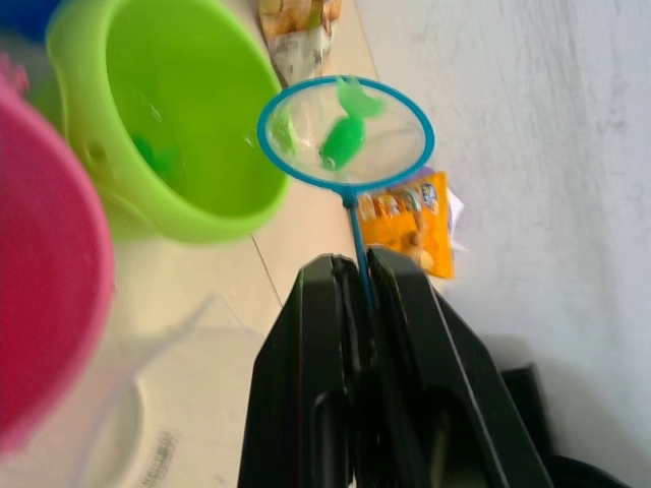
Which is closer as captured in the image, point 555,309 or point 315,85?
point 315,85

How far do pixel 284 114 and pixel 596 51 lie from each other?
1.814ft

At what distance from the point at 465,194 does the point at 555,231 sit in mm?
159

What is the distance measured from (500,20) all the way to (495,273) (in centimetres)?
42.2

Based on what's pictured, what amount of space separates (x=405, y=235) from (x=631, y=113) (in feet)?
1.186

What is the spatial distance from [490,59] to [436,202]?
251mm

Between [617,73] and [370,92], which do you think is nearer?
[370,92]

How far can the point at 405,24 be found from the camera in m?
0.619

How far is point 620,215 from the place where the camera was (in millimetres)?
603

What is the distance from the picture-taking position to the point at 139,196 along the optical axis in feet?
0.496

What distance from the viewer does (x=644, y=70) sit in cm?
51.3

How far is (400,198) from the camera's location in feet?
1.654

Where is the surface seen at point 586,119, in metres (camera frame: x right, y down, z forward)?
(0.377, -0.176, 0.567)

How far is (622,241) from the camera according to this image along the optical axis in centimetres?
62.0

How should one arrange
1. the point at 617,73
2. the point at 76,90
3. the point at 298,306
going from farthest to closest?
the point at 617,73 → the point at 76,90 → the point at 298,306

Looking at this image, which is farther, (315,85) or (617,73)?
(617,73)

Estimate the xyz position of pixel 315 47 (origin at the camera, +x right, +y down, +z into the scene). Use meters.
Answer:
(-0.010, -0.195, 0.397)

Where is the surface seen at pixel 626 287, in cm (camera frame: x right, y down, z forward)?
(49.7, 7.7, 64.8)

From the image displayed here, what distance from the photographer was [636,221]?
59.7 cm

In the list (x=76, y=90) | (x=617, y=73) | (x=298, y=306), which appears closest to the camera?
(x=298, y=306)

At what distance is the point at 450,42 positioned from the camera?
601mm

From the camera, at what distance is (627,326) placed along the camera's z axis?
676 millimetres

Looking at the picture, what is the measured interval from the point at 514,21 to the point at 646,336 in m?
0.560
